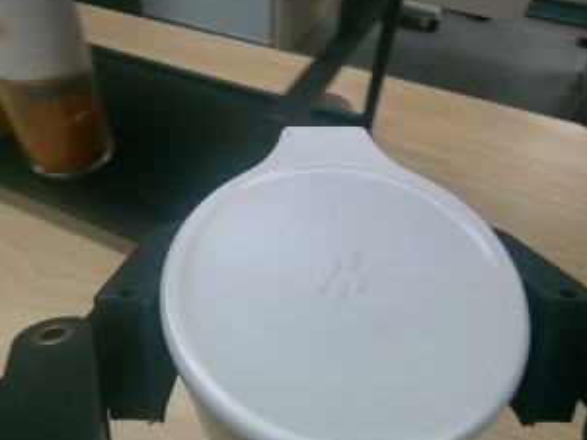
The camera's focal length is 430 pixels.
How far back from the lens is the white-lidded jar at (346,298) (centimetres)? Somewhere near 7.3 centimetres.
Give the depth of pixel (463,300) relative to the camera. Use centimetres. 7.3 centimetres, roughly.
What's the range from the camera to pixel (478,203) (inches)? Around 12.7 inches.
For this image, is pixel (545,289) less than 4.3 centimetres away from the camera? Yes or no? No
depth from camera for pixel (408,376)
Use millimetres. The depth is 63 millimetres.
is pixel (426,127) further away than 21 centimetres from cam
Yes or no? Yes
